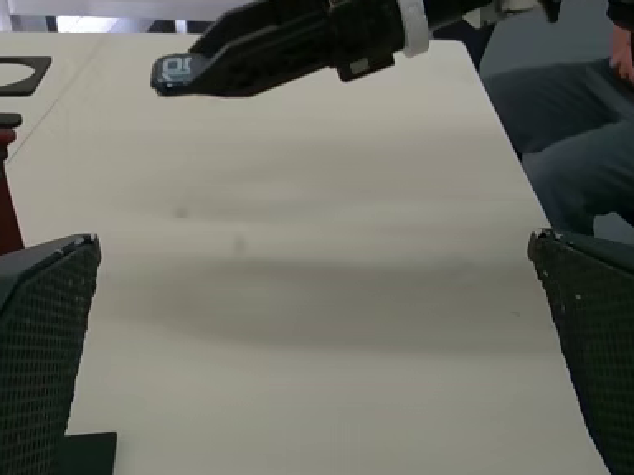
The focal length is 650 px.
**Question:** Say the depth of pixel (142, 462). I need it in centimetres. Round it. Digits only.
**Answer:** 29

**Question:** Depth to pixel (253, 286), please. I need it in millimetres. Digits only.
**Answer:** 380

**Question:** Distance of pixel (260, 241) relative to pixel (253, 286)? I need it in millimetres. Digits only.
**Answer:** 43

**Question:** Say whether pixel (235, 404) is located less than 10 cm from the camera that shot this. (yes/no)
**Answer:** no

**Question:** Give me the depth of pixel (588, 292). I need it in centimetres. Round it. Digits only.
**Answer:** 9

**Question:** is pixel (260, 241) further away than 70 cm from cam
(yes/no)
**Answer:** no

